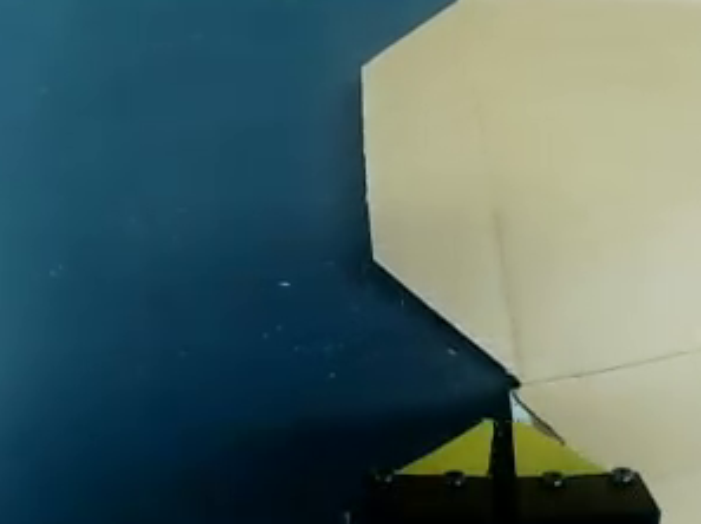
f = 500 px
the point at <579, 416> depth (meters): 0.130
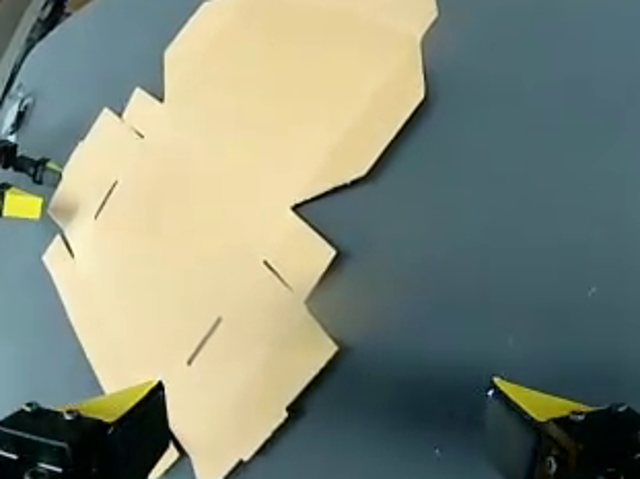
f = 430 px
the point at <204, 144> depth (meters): 0.331
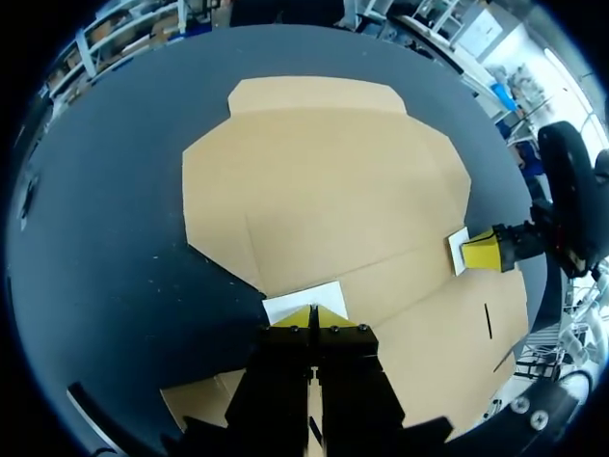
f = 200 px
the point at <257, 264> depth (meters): 0.113
